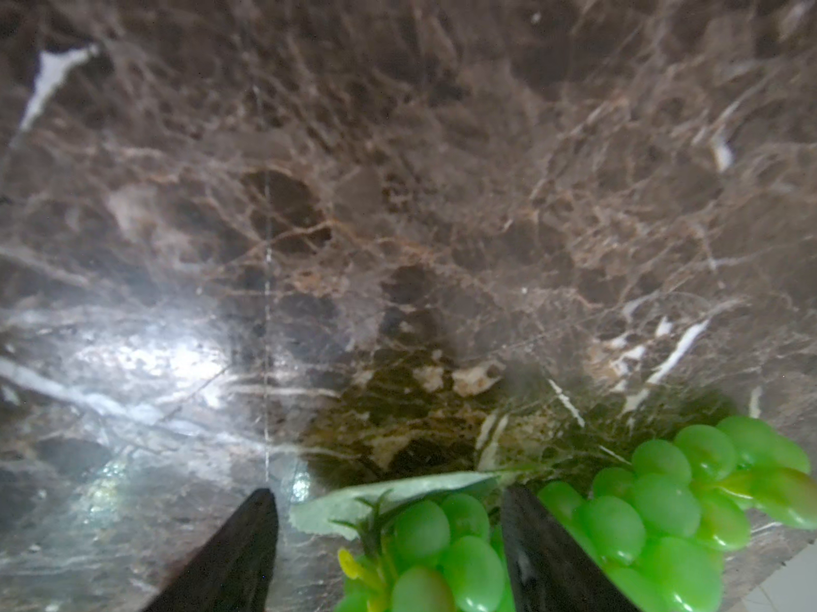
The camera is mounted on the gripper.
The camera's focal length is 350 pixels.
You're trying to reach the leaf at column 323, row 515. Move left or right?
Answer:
Hmm, left.
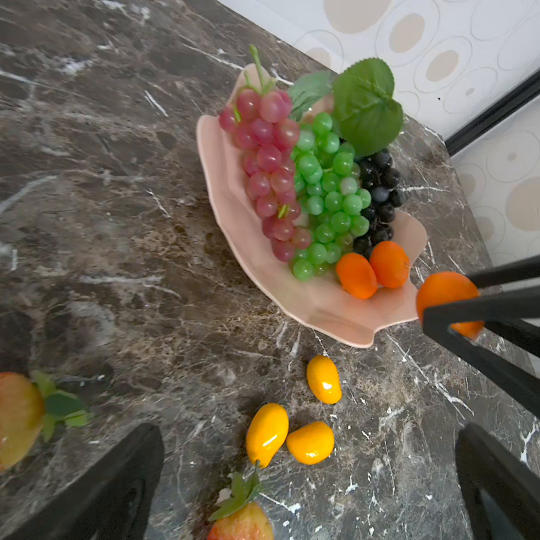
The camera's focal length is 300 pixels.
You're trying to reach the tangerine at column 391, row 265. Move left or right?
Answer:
Hmm, right.
